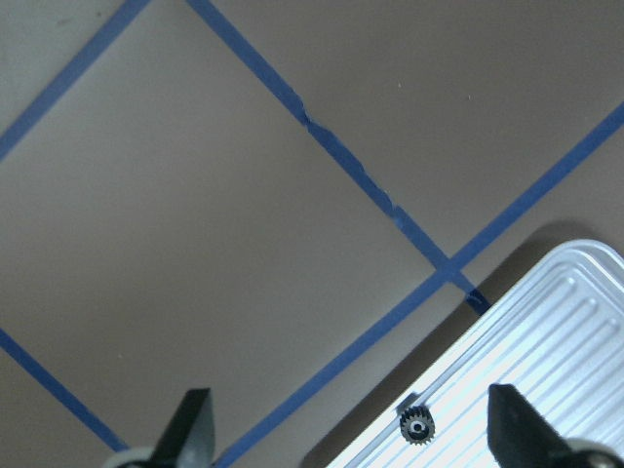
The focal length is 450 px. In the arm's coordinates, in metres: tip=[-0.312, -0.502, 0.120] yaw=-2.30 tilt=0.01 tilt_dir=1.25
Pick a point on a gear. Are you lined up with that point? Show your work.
Gear: pixel (416, 424)
Going straight down, the gripper lands at: (334, 302)
Gap right in the image ≈ 0.050 m
Gap up in the image ≈ -0.079 m
Image right, in the arm's axes = (cos(yaw), sin(yaw)) = (cos(-2.30), sin(-2.30)) = (-0.666, -0.746)
Image up, in the arm's axes = (-sin(yaw), cos(yaw)) = (0.746, -0.666)
Move = gap right × image right + gap up × image up = 0.050 × (-0.666, -0.746) + (-0.079) × (0.746, -0.666) = (-0.092, 0.015) m
New position = tip + move = (-0.312, -0.502) + (-0.092, 0.015) = (-0.404, -0.487) m
Distance to move = √((-0.092)² + 0.015²) = 0.093 m
Lined up (within 0.02 m)? 0.093 ≥ 0.02, so no
